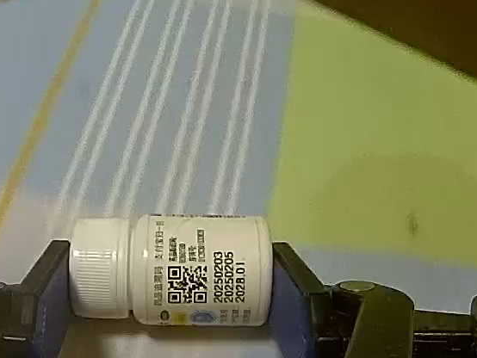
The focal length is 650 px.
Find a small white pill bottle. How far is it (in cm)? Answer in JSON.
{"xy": [169, 270], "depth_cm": 12.9}
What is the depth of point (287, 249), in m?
0.135
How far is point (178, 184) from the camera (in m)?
0.189
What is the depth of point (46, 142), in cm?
20.0
